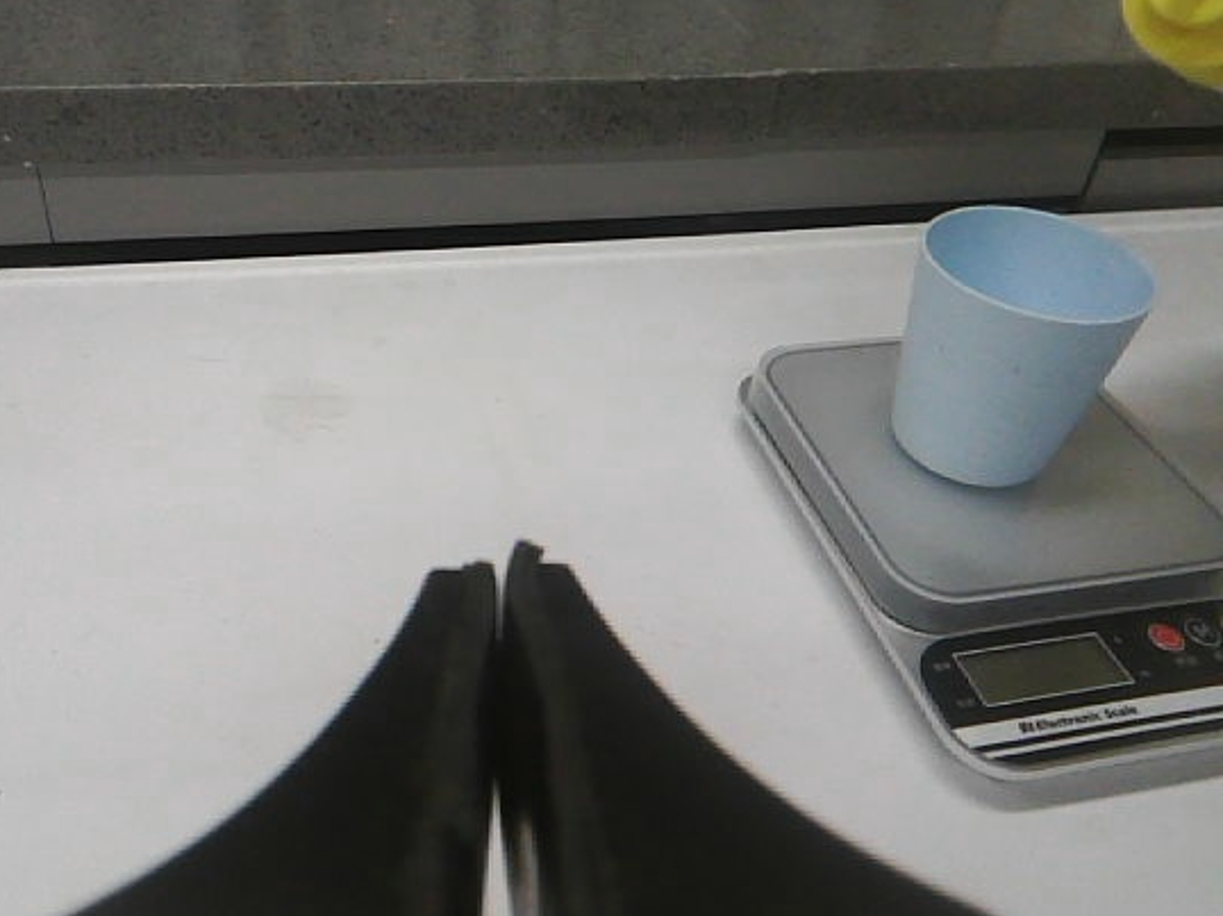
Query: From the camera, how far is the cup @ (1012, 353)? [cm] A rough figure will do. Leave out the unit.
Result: 37
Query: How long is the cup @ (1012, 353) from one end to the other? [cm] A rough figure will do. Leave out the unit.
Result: 10
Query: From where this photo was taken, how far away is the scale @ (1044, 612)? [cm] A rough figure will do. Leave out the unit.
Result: 38
